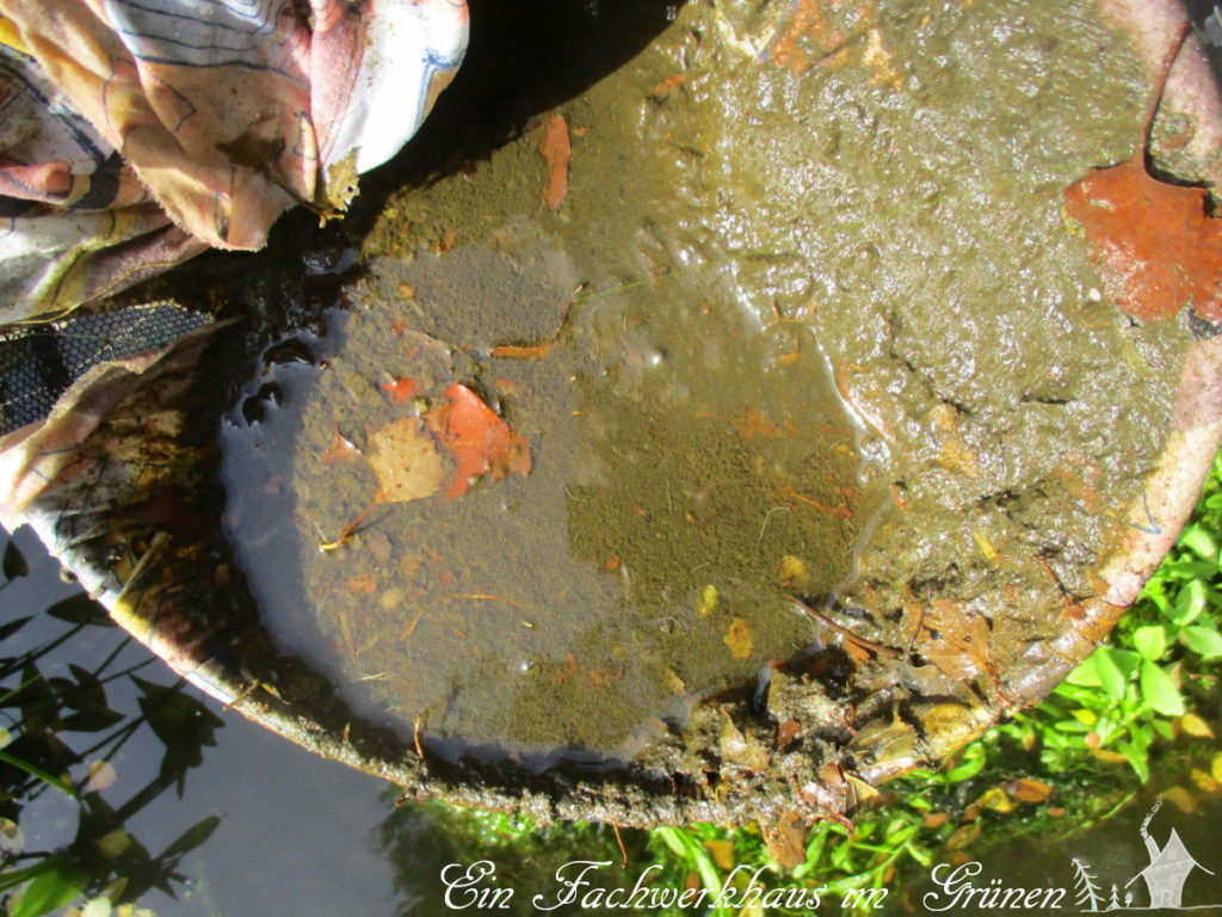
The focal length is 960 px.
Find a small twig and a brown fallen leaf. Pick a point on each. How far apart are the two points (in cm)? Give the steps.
Small twig: pixel (847, 631), depth ≈ 29.4 cm
Brown fallen leaf: pixel (399, 468), depth ≈ 29.7 cm
Offset in the image plane ≈ 14.7 cm
Depth offset = 29.7 - 29.4 = 0.3 cm
Distance = √(offset in the image plane² + depth offset²) = √(14.7² + 0.3²) = 14.7 cm
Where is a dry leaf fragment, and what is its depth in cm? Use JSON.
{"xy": [476, 441], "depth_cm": 29.7}
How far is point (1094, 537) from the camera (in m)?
0.255
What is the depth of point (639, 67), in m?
0.288
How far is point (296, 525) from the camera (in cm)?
30.1
